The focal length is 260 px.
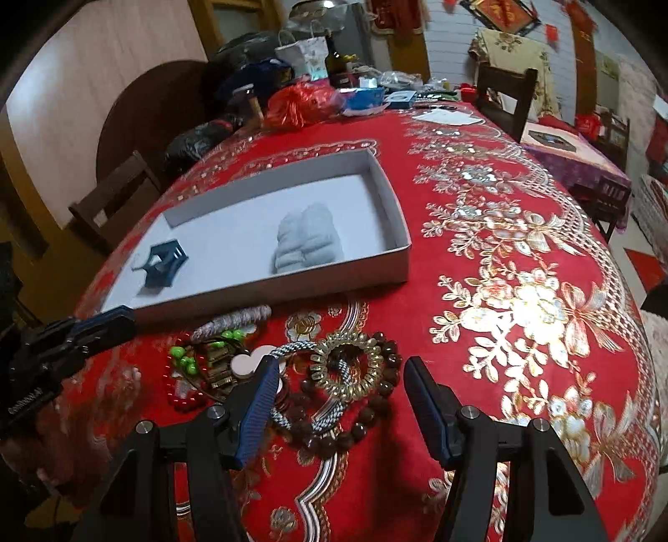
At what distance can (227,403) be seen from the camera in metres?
0.083

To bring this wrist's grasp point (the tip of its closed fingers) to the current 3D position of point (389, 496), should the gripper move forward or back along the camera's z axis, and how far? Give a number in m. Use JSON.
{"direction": "back", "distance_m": 0.027}

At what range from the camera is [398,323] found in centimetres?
16.8

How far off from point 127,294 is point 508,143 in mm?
666

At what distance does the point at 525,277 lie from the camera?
0.541 feet

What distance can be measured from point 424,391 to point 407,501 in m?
0.070

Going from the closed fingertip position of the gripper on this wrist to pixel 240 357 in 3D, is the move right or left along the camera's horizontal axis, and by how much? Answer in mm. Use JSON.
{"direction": "left", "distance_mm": 63}

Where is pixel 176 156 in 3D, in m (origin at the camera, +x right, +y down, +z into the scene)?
(-0.584, -0.513, 0.711)

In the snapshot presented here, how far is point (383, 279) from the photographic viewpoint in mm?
183

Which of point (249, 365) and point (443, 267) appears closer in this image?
point (249, 365)

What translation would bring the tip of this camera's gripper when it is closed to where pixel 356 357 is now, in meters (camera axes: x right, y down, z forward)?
(0.011, 0.001, 0.025)

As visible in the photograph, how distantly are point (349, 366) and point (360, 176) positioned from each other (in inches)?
9.98

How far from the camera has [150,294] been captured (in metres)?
0.255

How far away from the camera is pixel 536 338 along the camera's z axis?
134 millimetres

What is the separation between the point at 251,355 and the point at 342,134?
19.43 inches

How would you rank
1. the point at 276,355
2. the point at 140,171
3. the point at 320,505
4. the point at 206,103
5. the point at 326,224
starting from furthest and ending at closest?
the point at 206,103 > the point at 140,171 > the point at 326,224 > the point at 276,355 > the point at 320,505

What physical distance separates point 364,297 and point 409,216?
0.108 m

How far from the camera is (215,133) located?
0.814 meters

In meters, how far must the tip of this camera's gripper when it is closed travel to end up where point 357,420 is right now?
0.033

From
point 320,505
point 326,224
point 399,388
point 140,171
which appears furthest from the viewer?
point 140,171

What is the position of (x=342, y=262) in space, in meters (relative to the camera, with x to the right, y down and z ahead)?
(0.005, -0.022, 0.165)

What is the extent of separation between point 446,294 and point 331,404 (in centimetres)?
10.9

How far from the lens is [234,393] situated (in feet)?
0.292

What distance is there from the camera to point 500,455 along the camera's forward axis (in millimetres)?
61

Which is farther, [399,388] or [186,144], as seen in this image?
[186,144]

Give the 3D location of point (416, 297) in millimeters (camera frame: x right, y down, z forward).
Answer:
(58, 1, 178)

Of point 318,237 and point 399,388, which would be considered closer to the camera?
point 399,388
